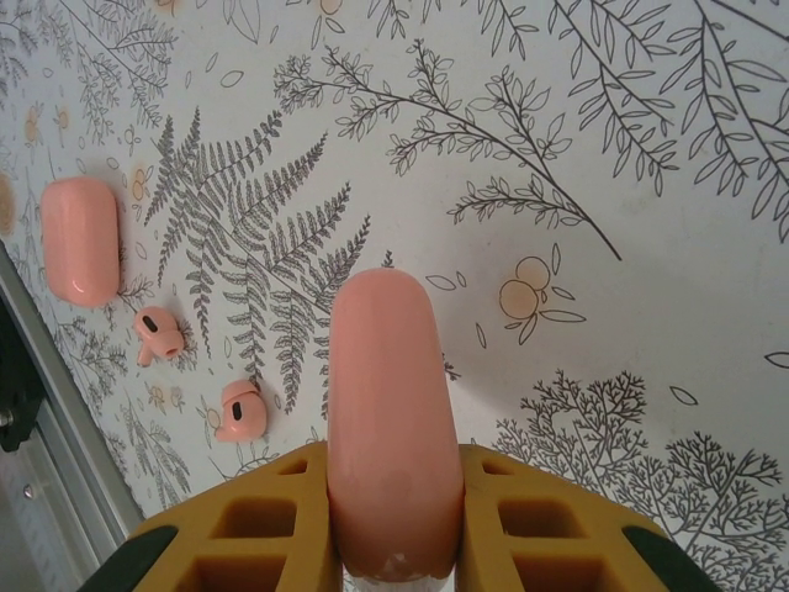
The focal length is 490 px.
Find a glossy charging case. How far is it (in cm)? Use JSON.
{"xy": [81, 241], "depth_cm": 21.4}
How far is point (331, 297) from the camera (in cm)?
15.6
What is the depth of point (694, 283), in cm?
9.9
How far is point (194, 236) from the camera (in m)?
0.194
